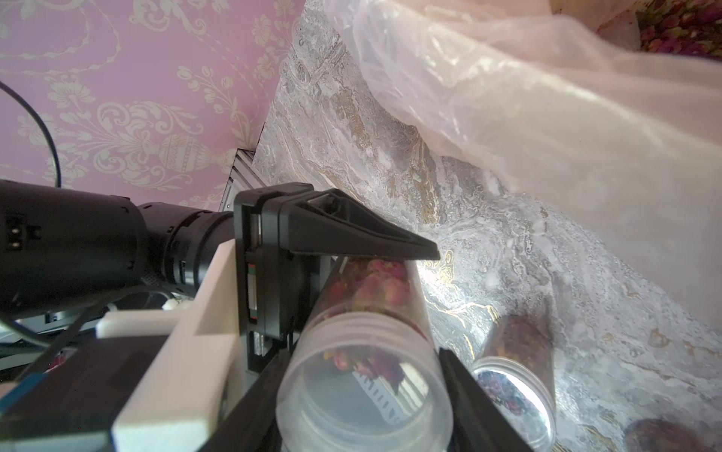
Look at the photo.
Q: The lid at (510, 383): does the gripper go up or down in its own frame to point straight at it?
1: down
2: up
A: 1
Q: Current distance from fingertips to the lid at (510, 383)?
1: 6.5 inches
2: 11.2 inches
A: 1
